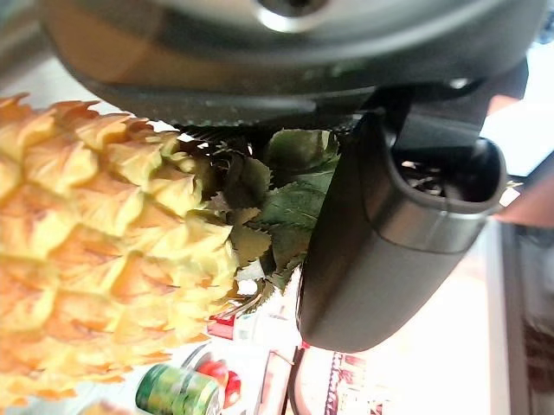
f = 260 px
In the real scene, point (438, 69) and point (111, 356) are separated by 11.0 centimetres, point to point.
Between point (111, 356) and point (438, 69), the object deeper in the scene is point (111, 356).
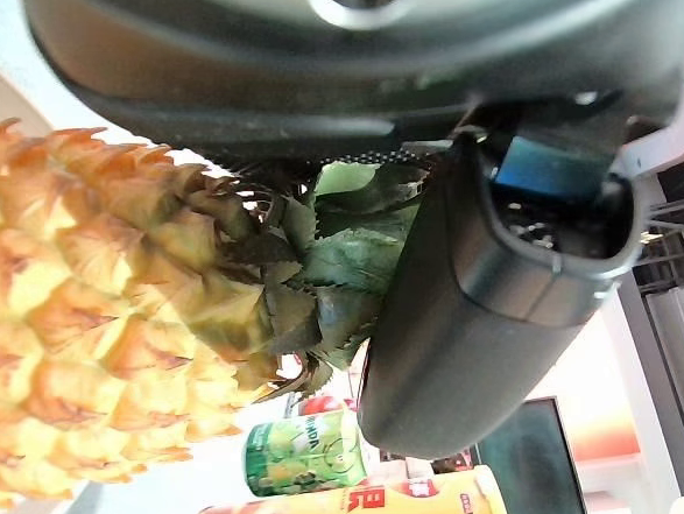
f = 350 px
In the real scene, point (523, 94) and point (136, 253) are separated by 7.8 centimetres, point to point.
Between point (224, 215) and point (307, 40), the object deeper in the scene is point (224, 215).
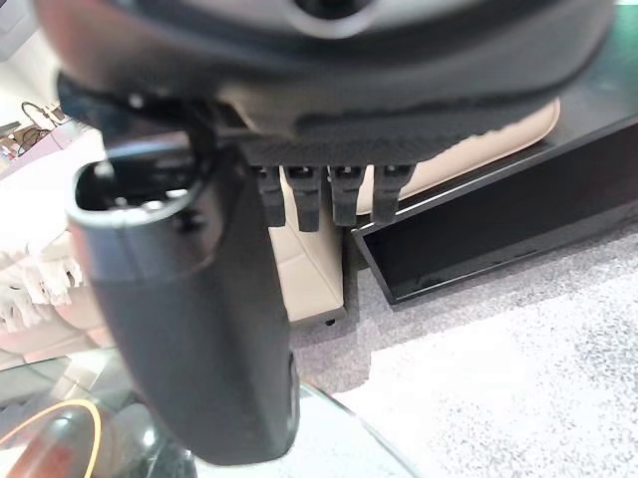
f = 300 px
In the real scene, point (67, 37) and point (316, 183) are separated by 9.0 centimetres, point to point.
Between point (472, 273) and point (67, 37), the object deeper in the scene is point (472, 273).
